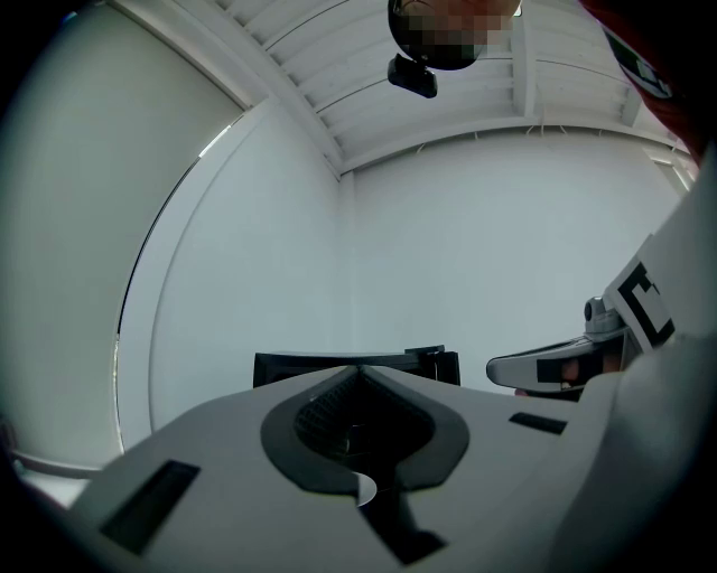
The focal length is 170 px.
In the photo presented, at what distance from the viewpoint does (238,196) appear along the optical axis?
63.5 cm

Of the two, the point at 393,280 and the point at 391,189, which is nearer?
the point at 393,280

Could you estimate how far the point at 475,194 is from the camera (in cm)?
108.2

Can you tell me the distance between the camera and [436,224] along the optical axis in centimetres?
113.8

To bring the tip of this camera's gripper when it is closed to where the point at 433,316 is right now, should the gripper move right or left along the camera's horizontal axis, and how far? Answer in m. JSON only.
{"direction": "right", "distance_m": 0.432}

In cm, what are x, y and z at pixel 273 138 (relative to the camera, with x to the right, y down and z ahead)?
(-57.9, -99.1, 85.6)

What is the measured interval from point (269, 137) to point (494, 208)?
164.5 cm

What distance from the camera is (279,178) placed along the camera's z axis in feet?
2.929

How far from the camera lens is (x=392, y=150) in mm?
1450

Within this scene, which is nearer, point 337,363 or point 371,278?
point 337,363

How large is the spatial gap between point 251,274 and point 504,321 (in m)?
1.326

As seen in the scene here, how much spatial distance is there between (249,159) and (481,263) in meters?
1.481

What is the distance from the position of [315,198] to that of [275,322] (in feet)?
3.225

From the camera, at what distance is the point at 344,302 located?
116.9cm

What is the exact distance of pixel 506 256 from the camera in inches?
34.19

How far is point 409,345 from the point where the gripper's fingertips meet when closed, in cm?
94.5

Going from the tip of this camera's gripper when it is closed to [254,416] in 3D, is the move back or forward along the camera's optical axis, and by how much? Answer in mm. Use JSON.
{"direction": "back", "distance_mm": 61}

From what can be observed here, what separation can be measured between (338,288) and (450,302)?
0.762 m

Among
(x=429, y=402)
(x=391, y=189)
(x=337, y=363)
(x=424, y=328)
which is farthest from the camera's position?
(x=391, y=189)

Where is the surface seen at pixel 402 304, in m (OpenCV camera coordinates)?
(0.275, 0.133, 1.053)

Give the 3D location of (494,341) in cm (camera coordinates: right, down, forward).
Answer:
(74.9, 32.2, 76.4)

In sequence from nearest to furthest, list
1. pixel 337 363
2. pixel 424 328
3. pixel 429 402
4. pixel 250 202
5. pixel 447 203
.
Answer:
pixel 429 402
pixel 337 363
pixel 250 202
pixel 424 328
pixel 447 203

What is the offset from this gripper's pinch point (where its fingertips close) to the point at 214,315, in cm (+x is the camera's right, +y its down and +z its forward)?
(-53.2, 5.9, 38.6)

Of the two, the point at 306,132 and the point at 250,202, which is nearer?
the point at 250,202

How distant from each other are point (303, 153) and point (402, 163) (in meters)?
0.988

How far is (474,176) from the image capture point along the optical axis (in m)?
1.129

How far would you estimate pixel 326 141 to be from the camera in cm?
134.2
